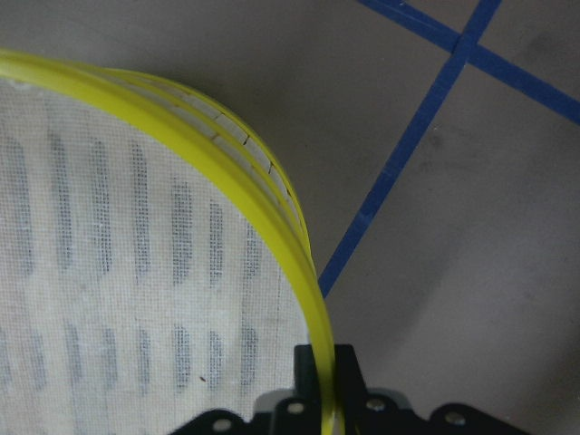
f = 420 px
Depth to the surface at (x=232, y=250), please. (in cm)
16.2 cm.

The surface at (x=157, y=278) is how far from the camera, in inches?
6.7 in.

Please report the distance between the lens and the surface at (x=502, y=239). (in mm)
252 mm.

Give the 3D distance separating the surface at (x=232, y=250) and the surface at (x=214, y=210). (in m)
0.018 m.

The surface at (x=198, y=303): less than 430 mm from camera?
Yes.

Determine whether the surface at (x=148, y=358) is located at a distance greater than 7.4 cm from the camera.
Yes.

